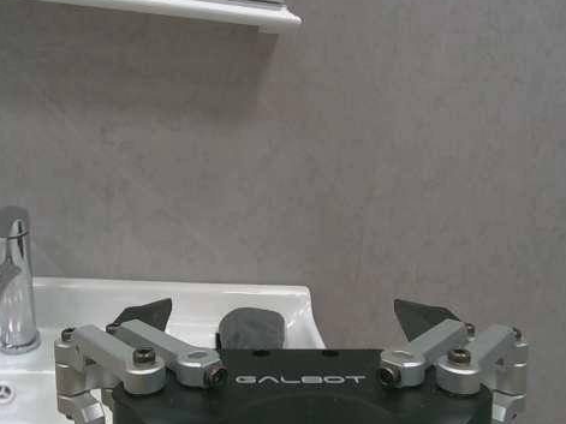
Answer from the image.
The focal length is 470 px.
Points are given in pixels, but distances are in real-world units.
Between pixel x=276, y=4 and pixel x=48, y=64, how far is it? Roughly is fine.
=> 29 cm
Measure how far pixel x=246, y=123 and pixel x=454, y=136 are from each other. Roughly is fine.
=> 31 cm
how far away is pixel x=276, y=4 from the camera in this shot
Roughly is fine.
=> 49 cm
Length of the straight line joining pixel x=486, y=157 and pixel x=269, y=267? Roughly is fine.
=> 37 cm
